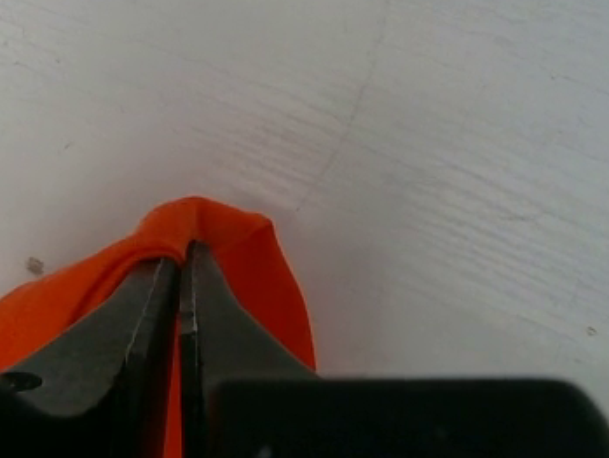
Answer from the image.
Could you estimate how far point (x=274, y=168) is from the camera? 198 mm
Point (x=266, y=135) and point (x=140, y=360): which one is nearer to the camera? point (x=140, y=360)
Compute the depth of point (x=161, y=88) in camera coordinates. 198 mm
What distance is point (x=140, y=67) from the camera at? 198 mm
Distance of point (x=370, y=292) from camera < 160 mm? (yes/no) no
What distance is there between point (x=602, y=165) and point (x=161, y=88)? 124 mm
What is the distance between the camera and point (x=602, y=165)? 193 mm
